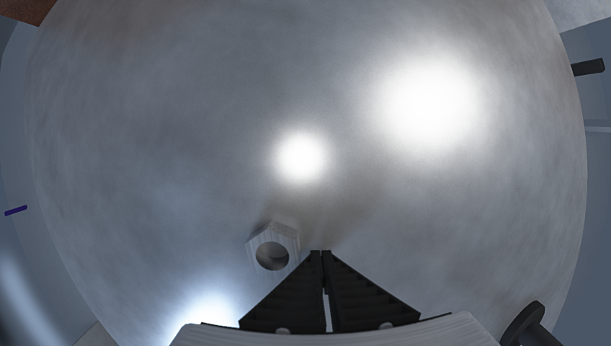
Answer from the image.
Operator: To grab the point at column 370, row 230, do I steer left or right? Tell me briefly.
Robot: Going by the photo, right.
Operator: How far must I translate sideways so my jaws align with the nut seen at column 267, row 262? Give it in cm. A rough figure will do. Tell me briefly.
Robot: 3 cm to the left to line up with the nut seen at column 267, row 262.
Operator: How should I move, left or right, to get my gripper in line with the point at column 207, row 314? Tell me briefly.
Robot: Left, as far as I can tell.
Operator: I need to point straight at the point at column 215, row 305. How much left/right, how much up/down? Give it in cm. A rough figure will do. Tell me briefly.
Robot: It needs 8 cm to the left and 5 cm down.
